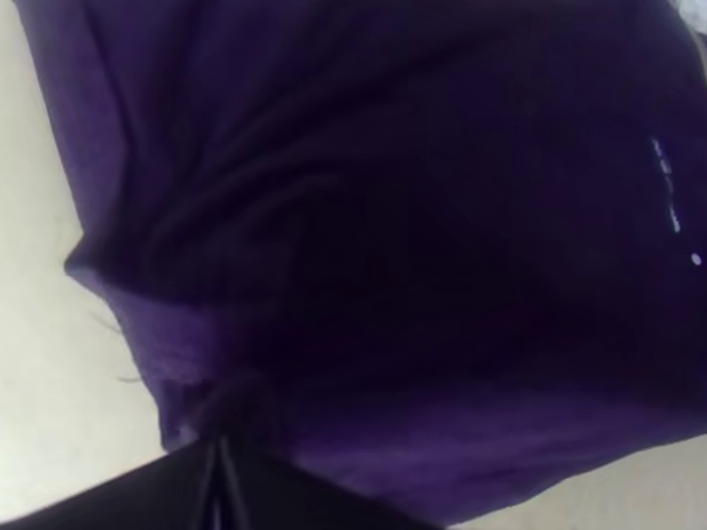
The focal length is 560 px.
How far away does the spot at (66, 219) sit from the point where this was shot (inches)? 7.2
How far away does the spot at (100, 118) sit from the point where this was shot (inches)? 7.2
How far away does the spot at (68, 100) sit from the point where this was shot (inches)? 7.2
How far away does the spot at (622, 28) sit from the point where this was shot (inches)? 14.8
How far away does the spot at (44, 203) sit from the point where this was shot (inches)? 7.1
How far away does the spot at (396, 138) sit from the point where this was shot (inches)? 9.8
